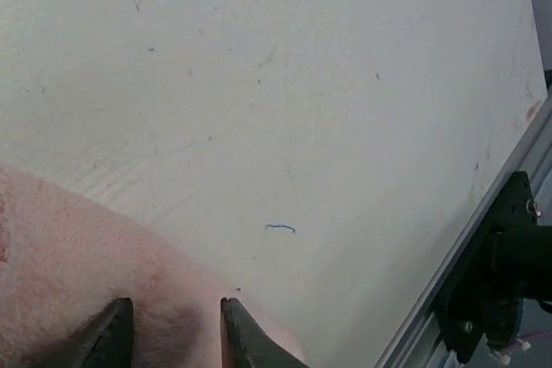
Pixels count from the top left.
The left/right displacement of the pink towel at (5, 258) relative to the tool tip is 4 centimetres to the left.
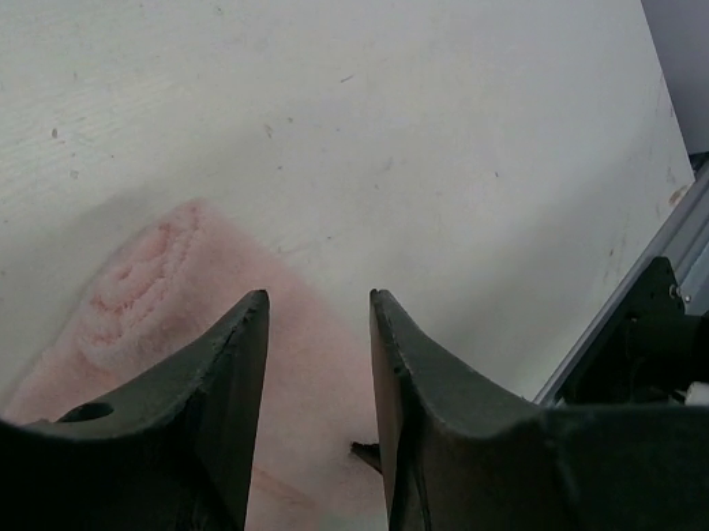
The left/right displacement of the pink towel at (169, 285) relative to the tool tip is 7 centimetres to the left.
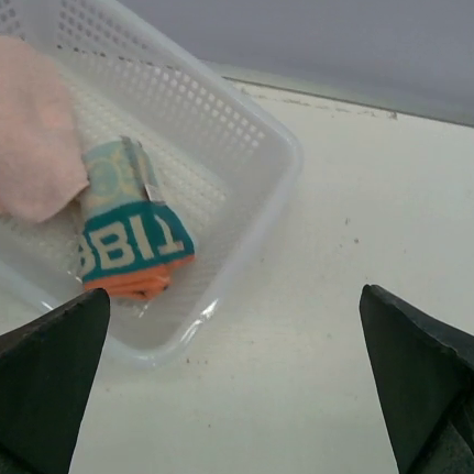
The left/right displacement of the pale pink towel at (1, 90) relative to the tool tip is 22 centimetres to the left.
